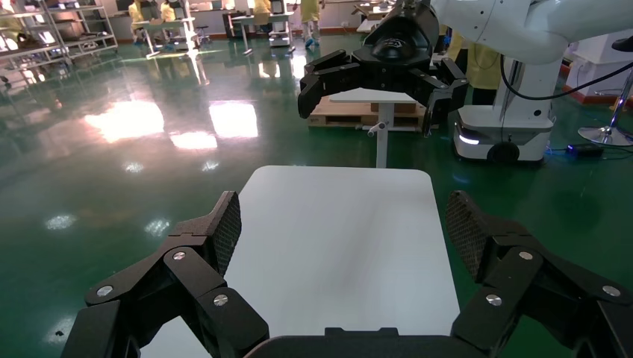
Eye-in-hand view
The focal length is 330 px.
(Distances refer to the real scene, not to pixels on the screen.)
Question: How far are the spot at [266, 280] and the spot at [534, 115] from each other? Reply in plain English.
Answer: It comes to 81.3 inches.

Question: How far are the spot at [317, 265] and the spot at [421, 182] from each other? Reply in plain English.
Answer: It comes to 17.6 inches.

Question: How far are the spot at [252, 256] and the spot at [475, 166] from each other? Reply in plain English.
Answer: It comes to 74.8 inches.

